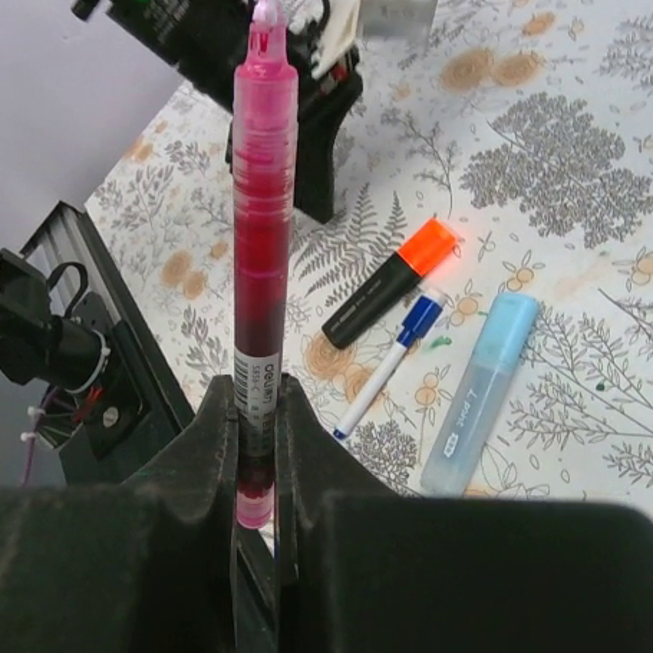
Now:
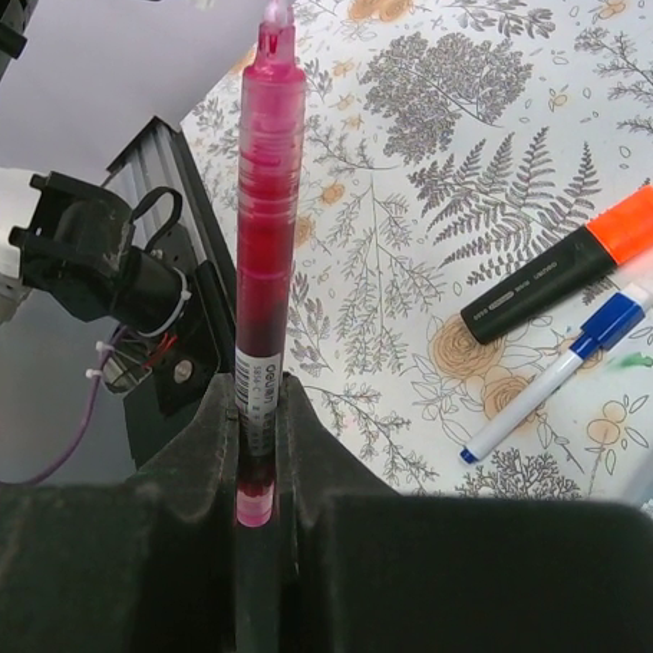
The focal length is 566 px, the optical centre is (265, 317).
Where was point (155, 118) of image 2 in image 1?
[61, 203]
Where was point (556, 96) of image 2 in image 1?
[372, 159]
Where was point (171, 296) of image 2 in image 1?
[92, 354]
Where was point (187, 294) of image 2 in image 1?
[106, 351]
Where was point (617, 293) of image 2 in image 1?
[422, 296]
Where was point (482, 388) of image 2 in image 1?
[344, 382]
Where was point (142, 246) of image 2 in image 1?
[61, 313]
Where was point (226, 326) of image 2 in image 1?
[143, 373]
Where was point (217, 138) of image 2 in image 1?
[118, 215]
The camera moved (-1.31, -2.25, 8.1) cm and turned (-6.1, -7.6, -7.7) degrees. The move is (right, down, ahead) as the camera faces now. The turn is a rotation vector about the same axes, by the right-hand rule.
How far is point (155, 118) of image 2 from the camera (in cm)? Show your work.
Same point in image 1: (61, 203)
Lens distortion: small
Without the rotation = (61, 203) rotated by (6.1, 7.6, 7.7) degrees = (158, 123)
Shift in y = 123 - 118 = 5 px, too small to triangulate
Estimated depth ~ 69.6 cm
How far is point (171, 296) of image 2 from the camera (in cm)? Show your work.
Same point in image 1: (92, 354)
Lens distortion: small
Without the rotation = (92, 354) rotated by (6.1, 7.6, 7.7) degrees = (172, 276)
Shift in y = 276 - 296 = -20 px
Pixels from centre = 276 - 317 = -41 px
Depth = (focal length * move down - pixels from centre * move ahead) / shift = (566 * (-2.25) - (-41) * 8.1) / (-20) = (-1273.5 - (-332.1)) / (-20) = -941.4 / (-20) = 47.1 cm
